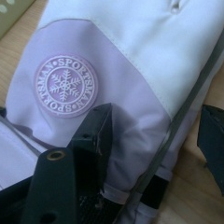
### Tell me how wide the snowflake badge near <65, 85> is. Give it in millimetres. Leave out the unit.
30

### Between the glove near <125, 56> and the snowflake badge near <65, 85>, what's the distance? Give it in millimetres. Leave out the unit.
31

